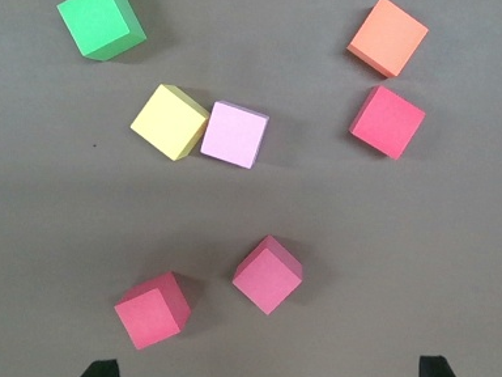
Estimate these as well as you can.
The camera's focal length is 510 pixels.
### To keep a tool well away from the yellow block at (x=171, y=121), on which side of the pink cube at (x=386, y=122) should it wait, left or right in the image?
right

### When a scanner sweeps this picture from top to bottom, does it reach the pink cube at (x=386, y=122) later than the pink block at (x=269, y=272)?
no

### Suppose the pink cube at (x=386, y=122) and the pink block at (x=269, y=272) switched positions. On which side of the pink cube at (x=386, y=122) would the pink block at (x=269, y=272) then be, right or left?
right

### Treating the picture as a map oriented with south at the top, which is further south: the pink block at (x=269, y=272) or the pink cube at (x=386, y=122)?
the pink cube

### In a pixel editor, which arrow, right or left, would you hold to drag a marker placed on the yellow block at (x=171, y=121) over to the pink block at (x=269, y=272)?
right

